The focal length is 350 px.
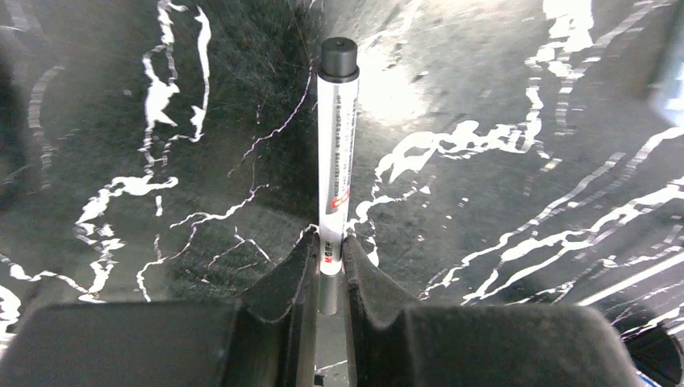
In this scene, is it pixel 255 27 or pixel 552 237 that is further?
pixel 552 237

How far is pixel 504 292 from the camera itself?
0.231m

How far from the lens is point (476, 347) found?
31 mm

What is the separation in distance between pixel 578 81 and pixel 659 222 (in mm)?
132

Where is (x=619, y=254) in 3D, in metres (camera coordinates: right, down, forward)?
(0.178, 0.036, 0.215)

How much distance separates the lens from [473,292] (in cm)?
22.5

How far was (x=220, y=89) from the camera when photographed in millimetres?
112

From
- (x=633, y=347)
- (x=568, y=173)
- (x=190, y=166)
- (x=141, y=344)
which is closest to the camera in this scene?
(x=141, y=344)

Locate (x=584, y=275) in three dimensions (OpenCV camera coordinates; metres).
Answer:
(0.164, 0.052, 0.228)

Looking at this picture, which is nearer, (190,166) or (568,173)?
(190,166)

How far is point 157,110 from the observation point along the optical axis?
0.375 feet

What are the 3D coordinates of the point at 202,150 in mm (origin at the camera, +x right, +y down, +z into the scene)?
(-49, -17, 127)

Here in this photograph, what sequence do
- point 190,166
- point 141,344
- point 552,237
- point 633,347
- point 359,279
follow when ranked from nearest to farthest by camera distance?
point 141,344 → point 359,279 → point 190,166 → point 552,237 → point 633,347

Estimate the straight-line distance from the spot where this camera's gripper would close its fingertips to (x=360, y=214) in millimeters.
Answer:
20

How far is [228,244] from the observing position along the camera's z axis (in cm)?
16.4

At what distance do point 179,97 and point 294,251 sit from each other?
0.206 ft

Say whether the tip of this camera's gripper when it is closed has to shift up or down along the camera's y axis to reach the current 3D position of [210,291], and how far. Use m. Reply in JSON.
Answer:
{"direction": "down", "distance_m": 0.034}

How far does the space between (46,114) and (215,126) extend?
5.2 centimetres

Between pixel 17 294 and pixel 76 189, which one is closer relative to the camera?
pixel 76 189

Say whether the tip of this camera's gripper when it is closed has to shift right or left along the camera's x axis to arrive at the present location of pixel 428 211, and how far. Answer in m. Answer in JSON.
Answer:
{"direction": "right", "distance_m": 0.046}

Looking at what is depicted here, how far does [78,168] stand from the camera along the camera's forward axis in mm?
126

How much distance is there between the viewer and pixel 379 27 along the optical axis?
0.341 ft

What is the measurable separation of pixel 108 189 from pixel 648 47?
202 mm

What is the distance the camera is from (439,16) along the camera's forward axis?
0.340ft

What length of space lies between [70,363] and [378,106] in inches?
4.35

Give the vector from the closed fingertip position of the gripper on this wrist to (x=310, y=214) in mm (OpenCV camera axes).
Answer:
(-9, -10, 8)

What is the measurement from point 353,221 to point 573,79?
0.334 ft
